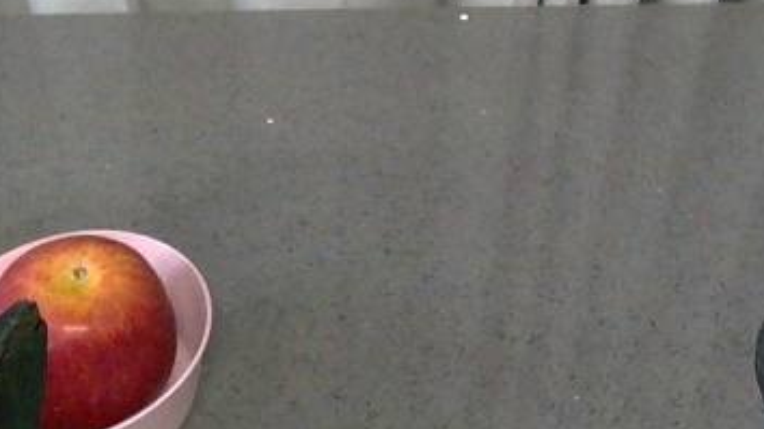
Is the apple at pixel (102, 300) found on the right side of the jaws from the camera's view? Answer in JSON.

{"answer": false}

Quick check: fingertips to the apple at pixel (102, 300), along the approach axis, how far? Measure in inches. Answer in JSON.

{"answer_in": 7.1}

